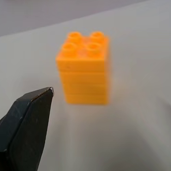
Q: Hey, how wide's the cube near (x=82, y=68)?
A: ~3.0 cm
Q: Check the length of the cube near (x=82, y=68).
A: ~4.6 cm
